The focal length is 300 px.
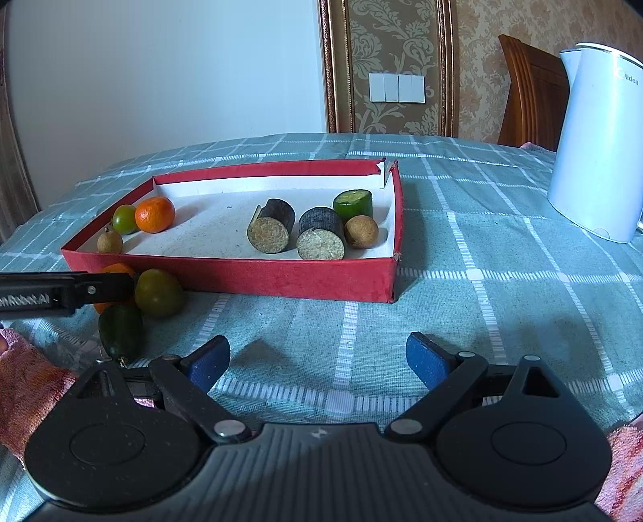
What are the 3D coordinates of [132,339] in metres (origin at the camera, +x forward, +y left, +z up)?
(0.153, 0.113, -0.043)

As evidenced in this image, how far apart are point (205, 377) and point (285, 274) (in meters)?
0.090

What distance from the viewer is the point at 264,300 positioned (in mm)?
198

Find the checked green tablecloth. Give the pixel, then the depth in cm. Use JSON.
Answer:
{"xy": [482, 281], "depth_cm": 19.6}

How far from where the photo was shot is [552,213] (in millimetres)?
282

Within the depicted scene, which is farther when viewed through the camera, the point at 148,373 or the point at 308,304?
the point at 308,304

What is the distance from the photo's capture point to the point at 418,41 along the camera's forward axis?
2.177 feet

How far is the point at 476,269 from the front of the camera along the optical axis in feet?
0.683

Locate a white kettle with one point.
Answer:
[599, 141]

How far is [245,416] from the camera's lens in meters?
0.131

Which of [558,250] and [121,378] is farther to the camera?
[558,250]

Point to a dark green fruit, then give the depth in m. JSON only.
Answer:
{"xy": [121, 331], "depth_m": 0.150}

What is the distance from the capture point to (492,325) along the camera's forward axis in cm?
16.4

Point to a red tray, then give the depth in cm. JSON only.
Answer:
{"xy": [225, 277], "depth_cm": 19.1}

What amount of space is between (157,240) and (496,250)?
1.054 ft

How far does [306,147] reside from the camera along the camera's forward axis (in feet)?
1.707

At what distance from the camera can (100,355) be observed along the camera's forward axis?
15.9 centimetres

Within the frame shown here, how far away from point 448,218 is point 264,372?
223 millimetres

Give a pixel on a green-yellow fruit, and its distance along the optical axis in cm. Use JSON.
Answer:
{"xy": [158, 293], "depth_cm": 17.4}

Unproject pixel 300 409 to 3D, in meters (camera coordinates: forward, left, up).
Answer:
(0.134, 0.009, -0.069)

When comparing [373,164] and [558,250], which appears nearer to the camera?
[558,250]

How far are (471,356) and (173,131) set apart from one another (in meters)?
1.030
